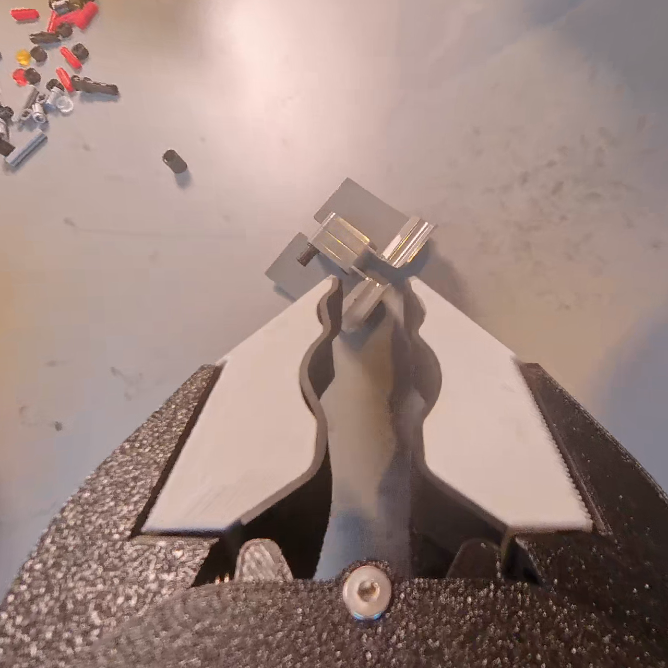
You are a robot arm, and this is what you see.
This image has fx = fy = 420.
Can you tell how far the point at (336, 232) is from the camera? Answer in a sentence. -> The z-distance from the camera to the point at (336, 232) is 16.2 cm.
what is distance of the grey table near (584, 151) to the camera
Answer in a sentence. -> The grey table near (584, 151) appears at a camera distance of 16.0 cm.
I wonder if the point at (361, 62) is further away from the camera than the point at (232, 459). -> Yes.
Which is farther from the spot the photo was taken from, the point at (115, 110) or the point at (120, 328)? Answer in a sentence. -> Between the point at (120, 328) and the point at (115, 110), the one that lies farther from the camera is the point at (115, 110).
How far off is the point at (356, 401) from whoever took this picture? Answer in a sentence. -> The photo places the point at (356, 401) at a depth of 16.0 cm.
